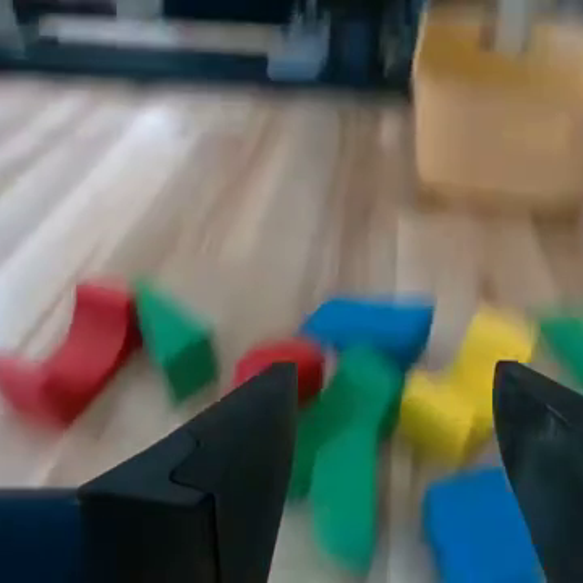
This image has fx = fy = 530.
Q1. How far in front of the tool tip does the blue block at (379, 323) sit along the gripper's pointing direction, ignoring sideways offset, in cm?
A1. 12.9

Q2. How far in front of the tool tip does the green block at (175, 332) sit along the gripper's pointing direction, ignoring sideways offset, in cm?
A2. 10.3

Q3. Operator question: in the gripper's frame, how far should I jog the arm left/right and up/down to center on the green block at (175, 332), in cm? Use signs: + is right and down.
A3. (-8.4, 3.3)

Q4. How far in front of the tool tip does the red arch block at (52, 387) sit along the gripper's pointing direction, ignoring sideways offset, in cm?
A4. 8.2

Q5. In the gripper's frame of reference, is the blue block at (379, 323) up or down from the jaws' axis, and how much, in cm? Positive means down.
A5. 3.9

